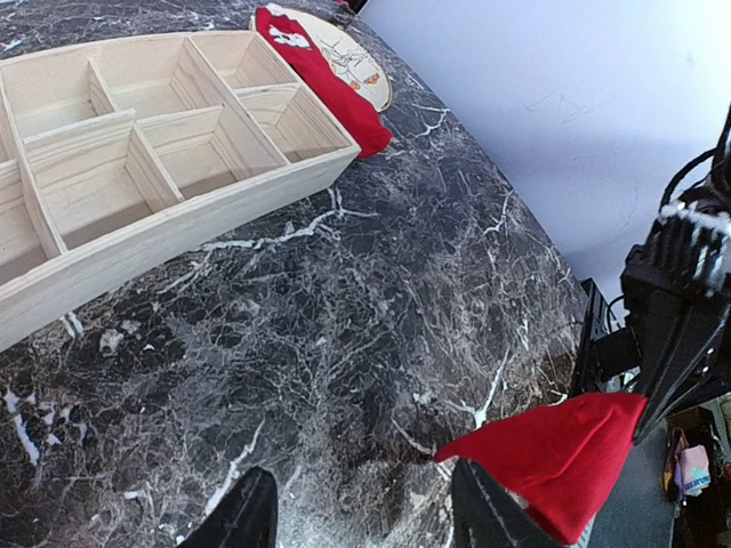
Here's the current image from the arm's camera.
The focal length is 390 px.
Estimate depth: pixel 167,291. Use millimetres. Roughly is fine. 216 mm.
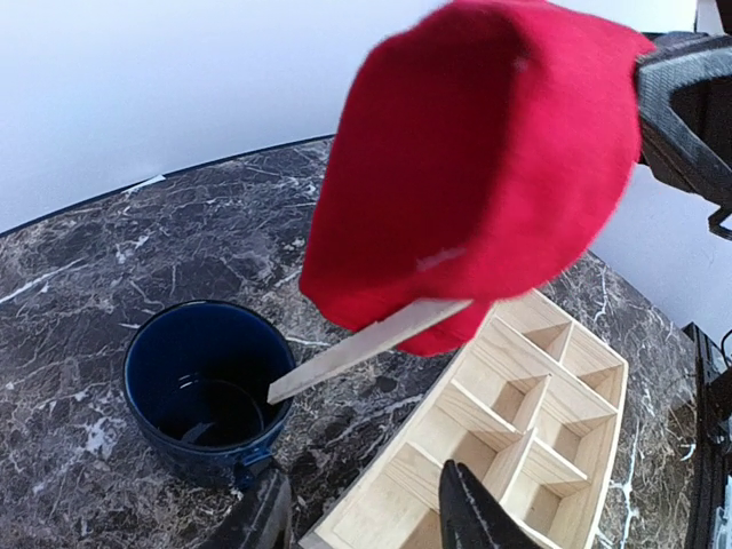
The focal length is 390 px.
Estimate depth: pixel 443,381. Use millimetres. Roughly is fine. 257 mm.
